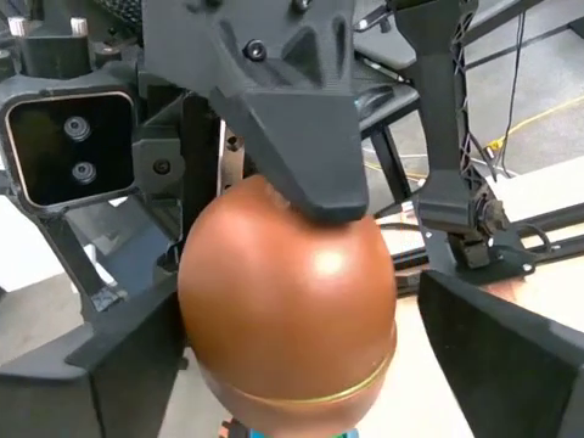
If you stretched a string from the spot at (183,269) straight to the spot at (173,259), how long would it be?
91 millimetres.
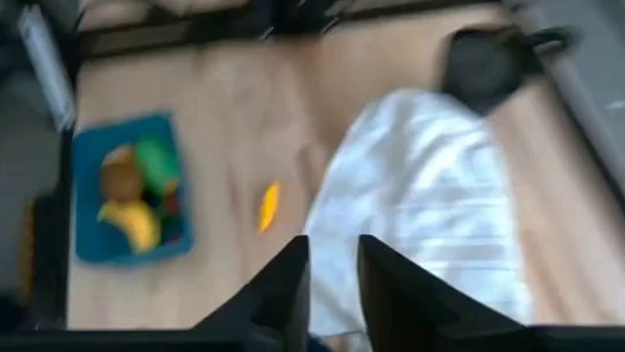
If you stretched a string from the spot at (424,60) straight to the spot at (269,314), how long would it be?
637 millimetres.
